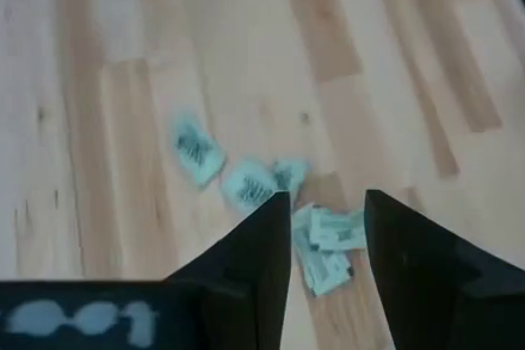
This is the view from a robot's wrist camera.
(1) Give me the width of the pale green packet at pixel <202, 157>, please. No need to be exact.
Solution: 3 cm.
(2) Camera distance of the pale green packet at pixel <202, 157>? No need to be exact.
Solution: 31 cm.
